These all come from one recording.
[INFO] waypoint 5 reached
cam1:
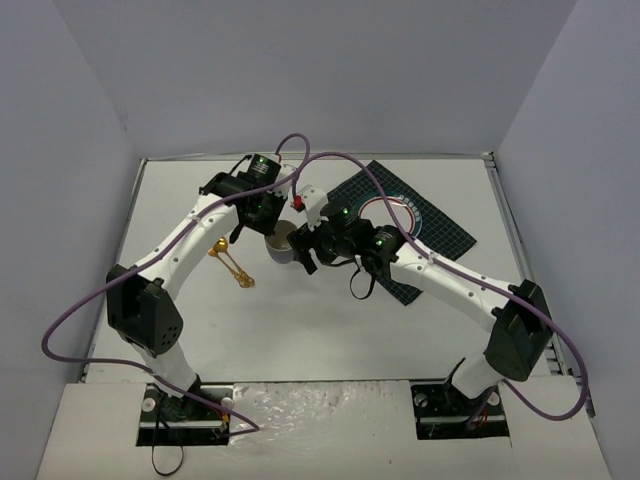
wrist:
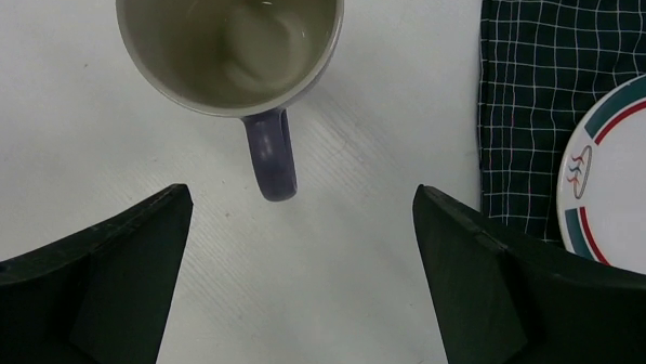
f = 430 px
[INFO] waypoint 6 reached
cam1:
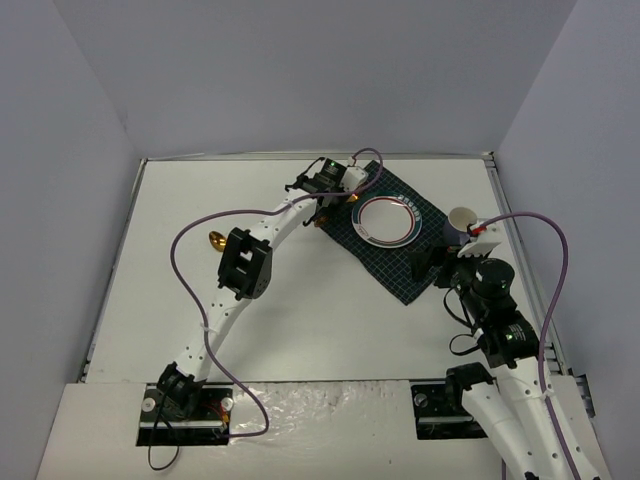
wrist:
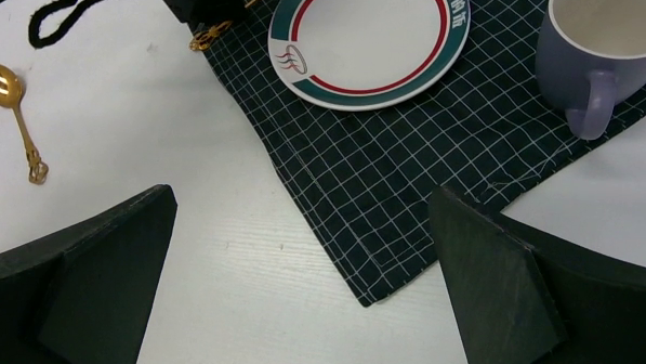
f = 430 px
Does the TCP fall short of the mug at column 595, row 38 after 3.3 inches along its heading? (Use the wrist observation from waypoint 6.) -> yes
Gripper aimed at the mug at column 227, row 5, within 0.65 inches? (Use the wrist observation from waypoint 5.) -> no
